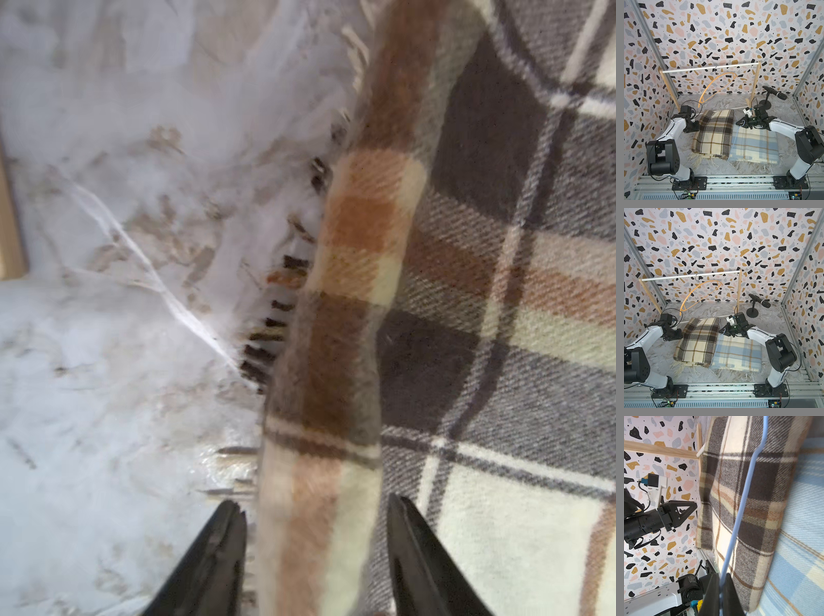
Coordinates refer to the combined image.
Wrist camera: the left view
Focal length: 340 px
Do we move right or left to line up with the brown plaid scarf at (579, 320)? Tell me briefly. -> right
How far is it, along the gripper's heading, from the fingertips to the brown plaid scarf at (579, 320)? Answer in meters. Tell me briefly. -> Estimated 0.05 m.
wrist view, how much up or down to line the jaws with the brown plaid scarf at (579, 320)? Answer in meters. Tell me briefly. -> Should be 0.03 m up.
